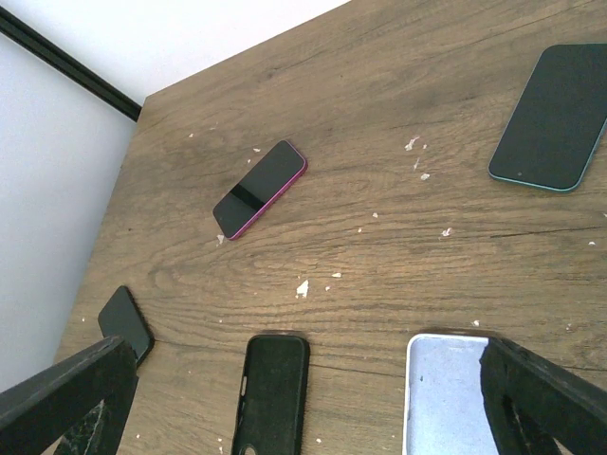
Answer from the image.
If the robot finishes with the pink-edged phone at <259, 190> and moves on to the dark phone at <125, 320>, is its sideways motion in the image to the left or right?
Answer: left
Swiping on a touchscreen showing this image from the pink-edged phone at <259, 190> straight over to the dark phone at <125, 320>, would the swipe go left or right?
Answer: left
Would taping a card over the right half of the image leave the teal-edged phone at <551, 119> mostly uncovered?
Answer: no
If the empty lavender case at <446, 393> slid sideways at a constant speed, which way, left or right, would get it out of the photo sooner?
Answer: right
